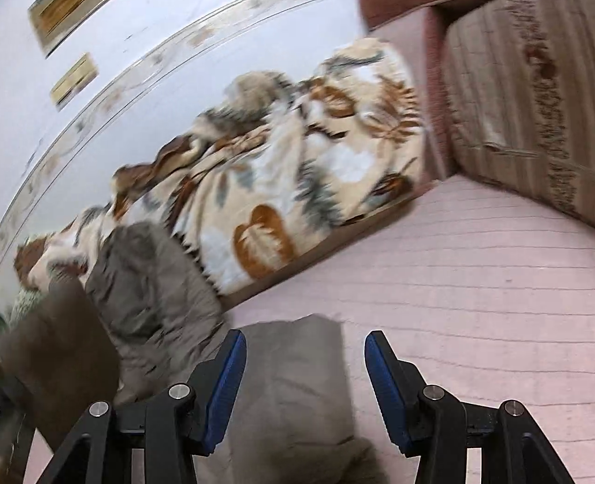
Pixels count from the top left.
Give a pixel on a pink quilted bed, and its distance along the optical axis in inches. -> (472, 294), 11 inches
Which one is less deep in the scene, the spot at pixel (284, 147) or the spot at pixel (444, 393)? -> The spot at pixel (444, 393).
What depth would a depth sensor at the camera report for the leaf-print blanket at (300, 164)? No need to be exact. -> 18 inches.
